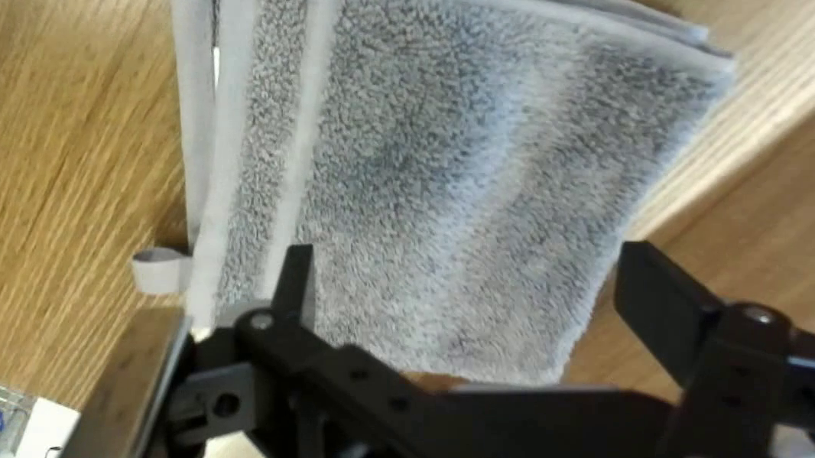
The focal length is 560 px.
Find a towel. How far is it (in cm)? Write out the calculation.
Position in the image: (457, 115)
Edge pixels: (214, 109), (634, 211)
Apparent size = √((634 - 214)² + (211 - 109)²) = 432 px
Actual size ≈ 16.3 cm
Depth = focal length × actual size / apparent size = 560 × 16.3 / 432 = 21.1 cm
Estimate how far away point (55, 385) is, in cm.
30.2
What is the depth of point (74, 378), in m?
0.298
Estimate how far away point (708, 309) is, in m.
0.120
